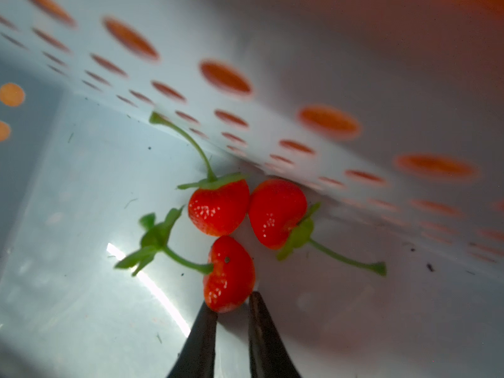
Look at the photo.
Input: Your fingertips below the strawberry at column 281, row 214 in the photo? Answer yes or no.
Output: Yes.
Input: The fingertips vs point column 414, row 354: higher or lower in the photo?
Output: In the photo, the fingertips appear higher than point column 414, row 354.
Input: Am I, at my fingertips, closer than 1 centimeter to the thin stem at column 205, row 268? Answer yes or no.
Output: no
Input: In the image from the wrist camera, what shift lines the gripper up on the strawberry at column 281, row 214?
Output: Jog 1.7 centimeters right and 4.2 centimeters up.
